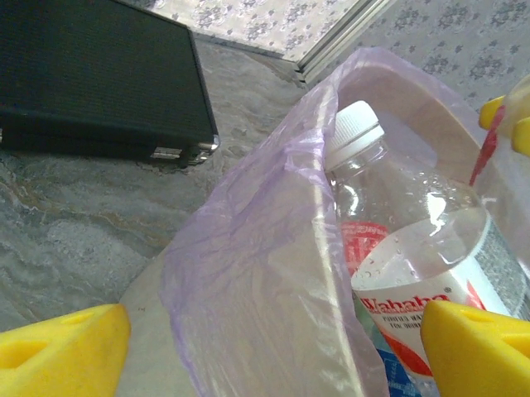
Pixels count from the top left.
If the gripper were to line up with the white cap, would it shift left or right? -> Right.
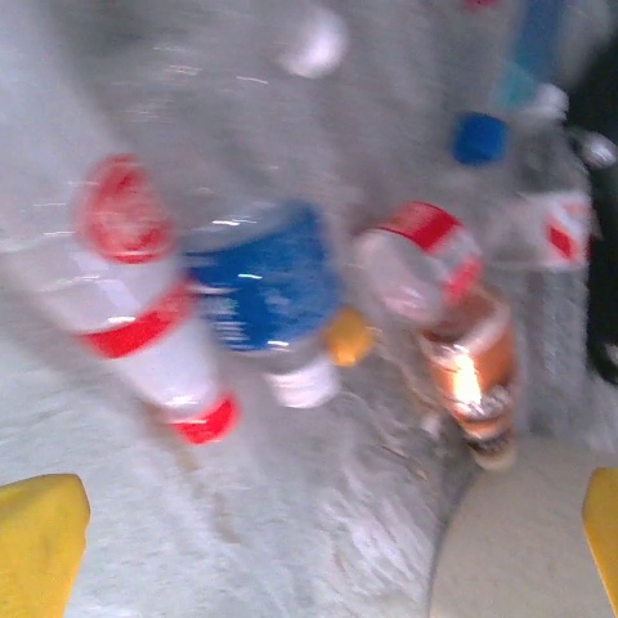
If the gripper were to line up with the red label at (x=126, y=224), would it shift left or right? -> Left.
